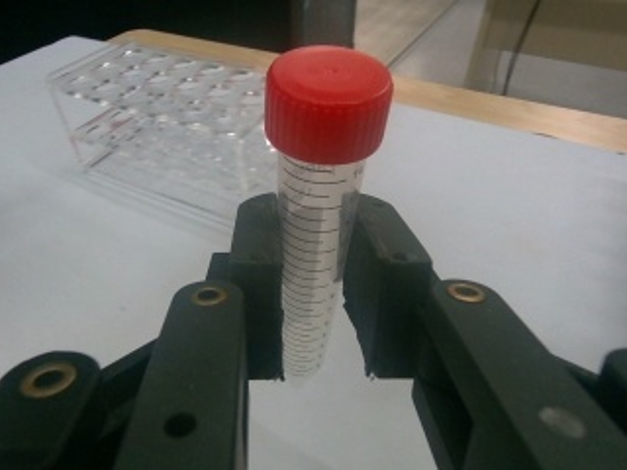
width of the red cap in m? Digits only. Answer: 0.018
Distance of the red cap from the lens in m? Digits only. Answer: 0.062
